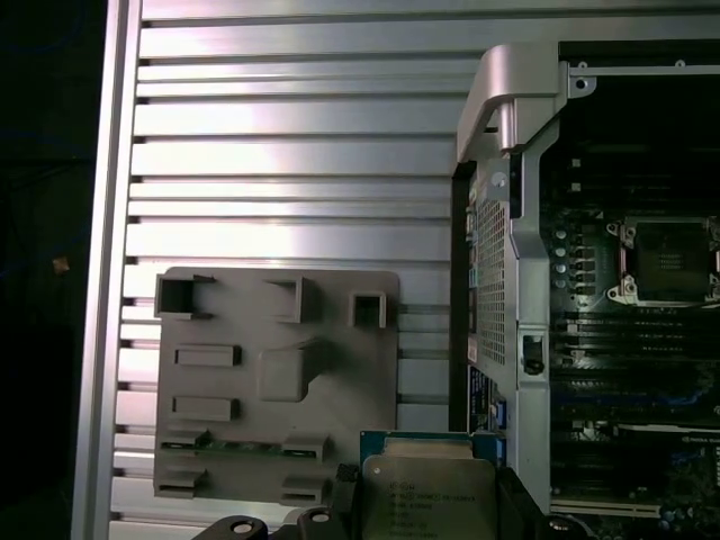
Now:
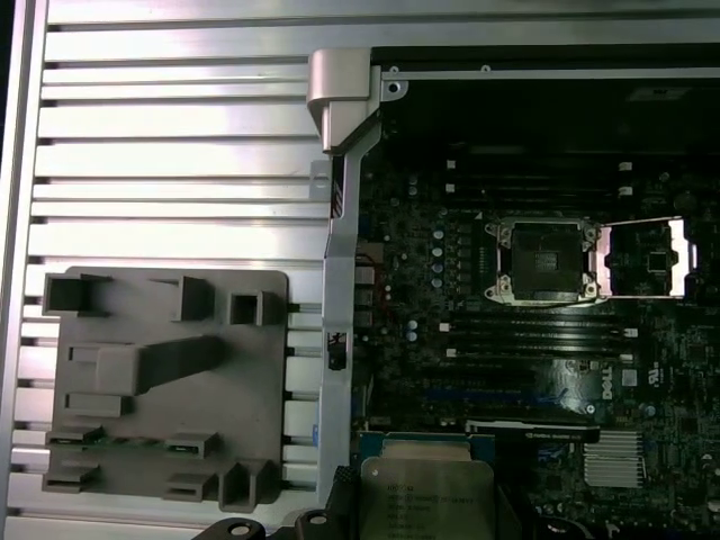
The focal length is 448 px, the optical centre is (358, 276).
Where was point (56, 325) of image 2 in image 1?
[157, 327]
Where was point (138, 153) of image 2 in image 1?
[239, 151]
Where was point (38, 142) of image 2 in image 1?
[134, 140]
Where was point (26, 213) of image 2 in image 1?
[123, 212]
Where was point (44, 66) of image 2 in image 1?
[139, 63]
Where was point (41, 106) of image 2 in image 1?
[136, 103]
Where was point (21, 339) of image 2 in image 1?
[120, 341]
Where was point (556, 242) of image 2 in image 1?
[680, 241]
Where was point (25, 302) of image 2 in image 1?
[123, 303]
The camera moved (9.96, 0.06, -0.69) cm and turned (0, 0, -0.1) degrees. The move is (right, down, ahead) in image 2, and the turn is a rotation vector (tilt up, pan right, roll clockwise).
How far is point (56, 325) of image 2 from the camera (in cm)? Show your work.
Match in image 1: (157, 327)
Lens distortion: small
With the camera's turn undone = (157, 327) rotated by (0, 0, 0.1) degrees = (157, 327)
Parallax in x = 157 - 56 = 101 px
Pixels from centre = 157 - 358 = -201 px
Depth = (focal length * move right - pixels from centre * move ahead) / parallax = (448 * 9.96 - (-201) * (-0.69)) / 101 = (4462.08 - 138.69) / 101 = 4323.39 / 101 = 42.8 cm
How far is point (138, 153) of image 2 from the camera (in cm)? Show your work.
Match in image 1: (239, 151)
Lens distortion: small
With the camera's turn undone = (239, 151) rotated by (0, 0, 0.1) degrees = (239, 151)
Parallax in x = 239 - 138 = 101 px
Pixels from centre = 239 - 358 = -119 px
Depth = (focal length * move right - pixels from centre * move ahead) / parallax = (448 * 9.96 - (-119) * (-0.69)) / 101 = (4462.08 - 82.11) / 101 = 4379.97 / 101 = 43.4 cm
